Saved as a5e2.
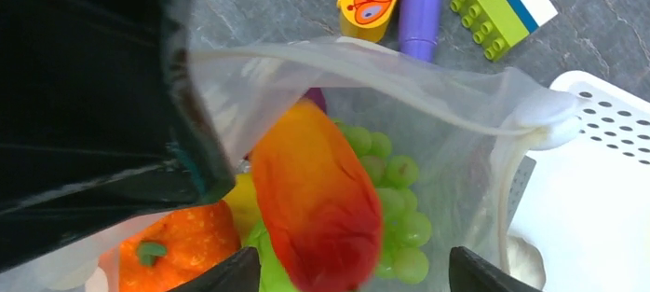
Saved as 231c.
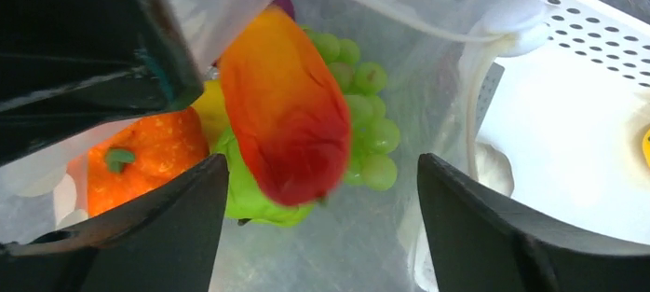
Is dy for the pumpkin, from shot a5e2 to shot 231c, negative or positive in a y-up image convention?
positive
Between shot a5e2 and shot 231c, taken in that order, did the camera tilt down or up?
down
